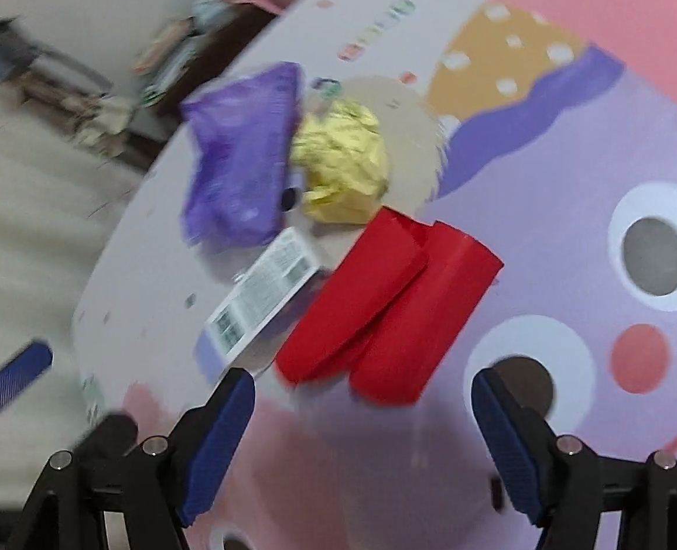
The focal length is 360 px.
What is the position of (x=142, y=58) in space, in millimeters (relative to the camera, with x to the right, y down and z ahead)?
(-741, -786, 997)

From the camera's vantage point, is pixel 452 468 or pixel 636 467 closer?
pixel 636 467

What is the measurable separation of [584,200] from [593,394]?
9.8 centimetres

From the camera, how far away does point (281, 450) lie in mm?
218

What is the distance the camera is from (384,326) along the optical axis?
0.546ft

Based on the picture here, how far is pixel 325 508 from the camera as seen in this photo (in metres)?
0.192

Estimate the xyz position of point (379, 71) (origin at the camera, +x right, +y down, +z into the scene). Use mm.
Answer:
(28, -155, 241)

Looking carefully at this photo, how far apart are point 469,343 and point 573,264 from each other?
0.217 feet

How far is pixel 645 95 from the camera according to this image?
132 millimetres

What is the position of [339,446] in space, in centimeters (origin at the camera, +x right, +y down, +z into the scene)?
(-0.1, 10.1, 19.6)

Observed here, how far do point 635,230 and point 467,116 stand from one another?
120mm

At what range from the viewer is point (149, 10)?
949mm

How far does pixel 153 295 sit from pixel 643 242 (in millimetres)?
406

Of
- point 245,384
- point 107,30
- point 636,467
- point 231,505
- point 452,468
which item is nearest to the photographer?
point 636,467

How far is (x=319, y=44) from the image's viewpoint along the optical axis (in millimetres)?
288

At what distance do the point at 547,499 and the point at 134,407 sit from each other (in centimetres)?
40.4

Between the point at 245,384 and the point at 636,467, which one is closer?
the point at 636,467

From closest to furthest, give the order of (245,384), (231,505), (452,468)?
(245,384)
(452,468)
(231,505)

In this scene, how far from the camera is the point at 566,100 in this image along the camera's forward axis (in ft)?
0.529

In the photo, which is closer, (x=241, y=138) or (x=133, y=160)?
(x=241, y=138)

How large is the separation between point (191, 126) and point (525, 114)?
24.3cm

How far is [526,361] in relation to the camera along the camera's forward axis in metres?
0.152

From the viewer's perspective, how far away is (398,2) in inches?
9.84
